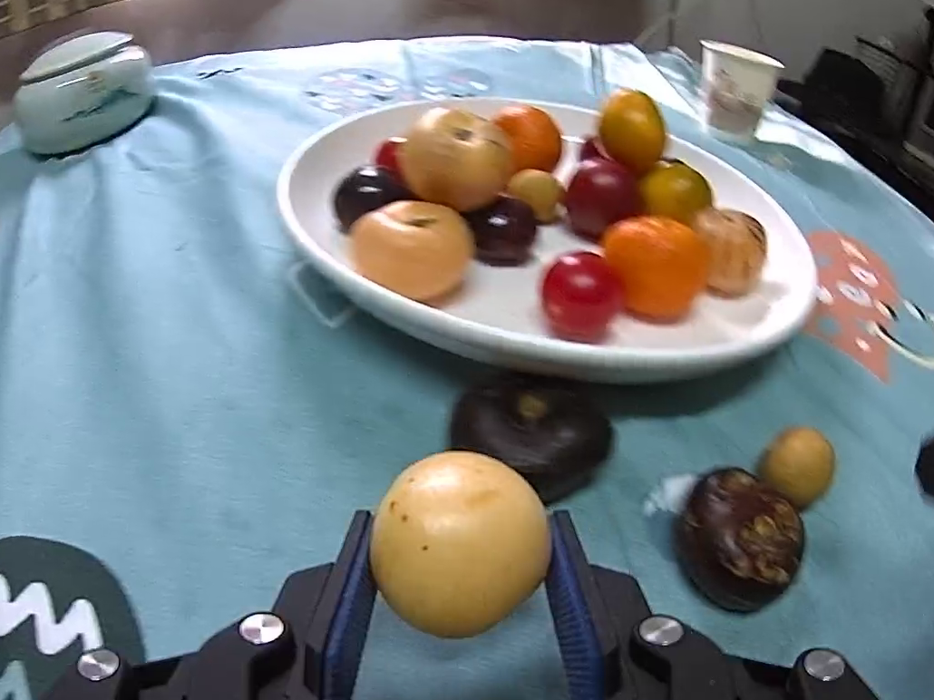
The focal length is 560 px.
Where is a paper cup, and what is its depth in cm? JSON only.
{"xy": [738, 79], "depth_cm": 37.5}
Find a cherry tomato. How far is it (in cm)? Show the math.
Pixel: (582, 291)
Edges: (541, 296), (623, 296)
Span in pixels = 623 - 541 = 82 px
Real span ≈ 3.0 cm
Depth = focal length * real span / span in pixels = 560 * 3.0 / 82 = 20.5 cm
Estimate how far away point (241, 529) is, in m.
0.151
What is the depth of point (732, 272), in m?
0.221
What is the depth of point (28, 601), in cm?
11.9
